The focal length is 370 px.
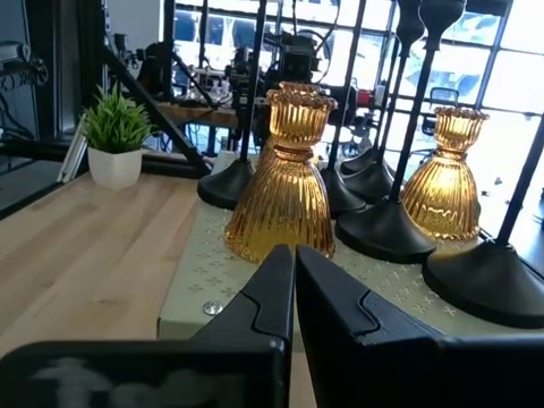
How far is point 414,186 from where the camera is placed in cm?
29.2

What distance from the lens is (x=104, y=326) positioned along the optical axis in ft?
1.105

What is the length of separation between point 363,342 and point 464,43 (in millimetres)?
5033

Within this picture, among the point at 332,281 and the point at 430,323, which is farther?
the point at 430,323

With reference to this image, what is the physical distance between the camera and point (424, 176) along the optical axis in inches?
11.31

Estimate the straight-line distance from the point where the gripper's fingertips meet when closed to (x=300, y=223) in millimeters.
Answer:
96

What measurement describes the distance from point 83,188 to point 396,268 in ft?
1.896

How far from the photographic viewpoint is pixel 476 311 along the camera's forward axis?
0.186m

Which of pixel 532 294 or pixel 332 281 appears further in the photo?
pixel 532 294

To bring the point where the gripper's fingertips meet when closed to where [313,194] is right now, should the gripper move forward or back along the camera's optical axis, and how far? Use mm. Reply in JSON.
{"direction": "forward", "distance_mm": 97}

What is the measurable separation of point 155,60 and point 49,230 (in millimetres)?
2059

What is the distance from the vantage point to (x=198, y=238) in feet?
0.739

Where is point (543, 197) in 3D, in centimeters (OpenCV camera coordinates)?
(274.7, -6.3, 374.5)

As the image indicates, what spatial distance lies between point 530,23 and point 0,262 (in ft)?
16.891

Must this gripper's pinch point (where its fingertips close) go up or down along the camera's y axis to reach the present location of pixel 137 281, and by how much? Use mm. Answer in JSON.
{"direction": "down", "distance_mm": 68}

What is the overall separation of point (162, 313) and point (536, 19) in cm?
519.6

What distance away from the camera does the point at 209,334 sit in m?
0.058

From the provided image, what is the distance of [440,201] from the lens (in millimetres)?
276

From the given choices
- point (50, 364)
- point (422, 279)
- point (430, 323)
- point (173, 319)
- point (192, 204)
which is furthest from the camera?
point (192, 204)

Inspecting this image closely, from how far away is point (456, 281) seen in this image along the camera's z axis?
197mm

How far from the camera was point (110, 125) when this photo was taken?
0.609 meters

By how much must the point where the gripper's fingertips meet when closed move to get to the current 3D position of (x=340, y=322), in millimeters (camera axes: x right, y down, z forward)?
(3, 3, -44)

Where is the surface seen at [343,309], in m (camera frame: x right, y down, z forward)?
(0.013, 0.019, 0.068)

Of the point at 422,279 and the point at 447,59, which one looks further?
the point at 447,59

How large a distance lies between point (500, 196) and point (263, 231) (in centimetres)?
426.7

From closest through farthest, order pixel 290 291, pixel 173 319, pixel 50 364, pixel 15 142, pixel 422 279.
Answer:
pixel 50 364 < pixel 290 291 < pixel 173 319 < pixel 422 279 < pixel 15 142

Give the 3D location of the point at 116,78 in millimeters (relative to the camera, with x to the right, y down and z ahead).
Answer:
(-301, -242, 705)
